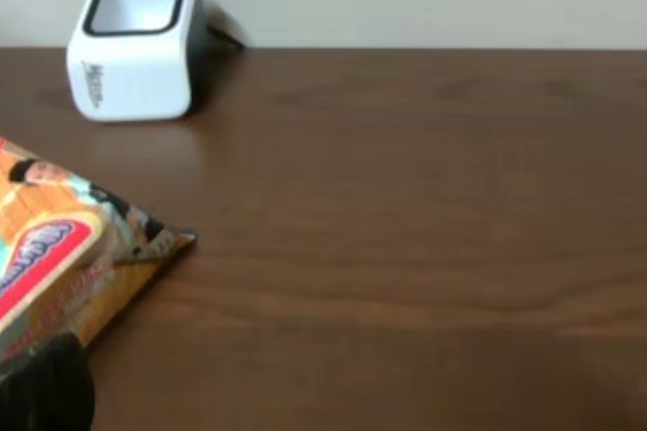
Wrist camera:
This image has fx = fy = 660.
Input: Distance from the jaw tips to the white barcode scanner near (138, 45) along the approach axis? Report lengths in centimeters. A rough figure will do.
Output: 38 cm
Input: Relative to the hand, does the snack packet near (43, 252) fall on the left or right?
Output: left
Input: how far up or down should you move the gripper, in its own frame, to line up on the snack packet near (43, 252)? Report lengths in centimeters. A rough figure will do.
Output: down 9 cm
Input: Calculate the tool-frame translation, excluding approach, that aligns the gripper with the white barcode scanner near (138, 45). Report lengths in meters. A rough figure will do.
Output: left 0.20 m and down 0.06 m
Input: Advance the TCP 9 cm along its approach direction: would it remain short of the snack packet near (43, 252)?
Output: yes
